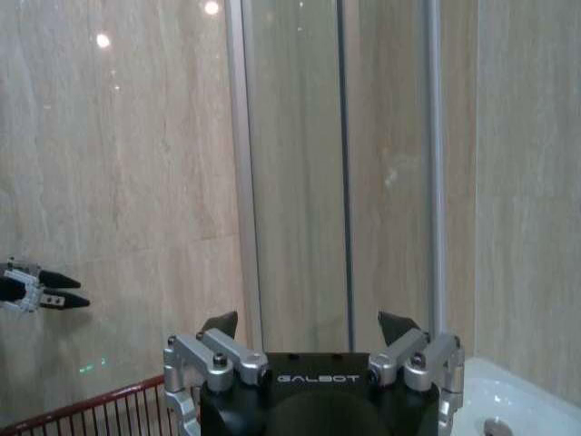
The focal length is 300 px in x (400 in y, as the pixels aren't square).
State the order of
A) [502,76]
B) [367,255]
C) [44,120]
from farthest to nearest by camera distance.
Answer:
1. [502,76]
2. [44,120]
3. [367,255]

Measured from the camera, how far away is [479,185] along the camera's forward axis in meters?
1.035

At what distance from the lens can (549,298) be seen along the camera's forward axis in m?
0.867

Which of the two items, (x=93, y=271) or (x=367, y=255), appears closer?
(x=367, y=255)

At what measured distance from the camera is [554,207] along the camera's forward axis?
0.849 metres

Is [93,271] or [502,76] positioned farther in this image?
[502,76]

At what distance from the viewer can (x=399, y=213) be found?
0.315 metres

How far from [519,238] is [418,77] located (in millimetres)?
881

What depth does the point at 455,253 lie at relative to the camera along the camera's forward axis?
1.044m

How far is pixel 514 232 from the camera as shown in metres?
0.942

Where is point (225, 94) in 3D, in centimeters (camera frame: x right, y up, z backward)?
(-15.8, 21.8, -67.5)

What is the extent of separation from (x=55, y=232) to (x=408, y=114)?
640 millimetres

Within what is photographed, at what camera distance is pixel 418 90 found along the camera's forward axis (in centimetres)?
29.3

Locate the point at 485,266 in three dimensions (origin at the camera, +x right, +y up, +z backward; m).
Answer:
(0.667, -0.120, -1.027)

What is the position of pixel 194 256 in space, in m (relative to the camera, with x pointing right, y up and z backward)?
(-0.227, -0.061, -0.670)

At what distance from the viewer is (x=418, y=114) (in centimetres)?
29.6

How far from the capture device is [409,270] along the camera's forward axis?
311 mm

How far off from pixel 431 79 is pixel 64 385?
29.67 inches

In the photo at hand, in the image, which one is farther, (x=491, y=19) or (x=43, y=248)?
(x=491, y=19)

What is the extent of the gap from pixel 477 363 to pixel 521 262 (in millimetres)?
320

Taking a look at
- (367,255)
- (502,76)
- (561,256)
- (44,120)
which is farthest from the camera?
(502,76)

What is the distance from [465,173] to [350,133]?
34.23 inches

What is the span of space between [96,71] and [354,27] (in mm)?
514
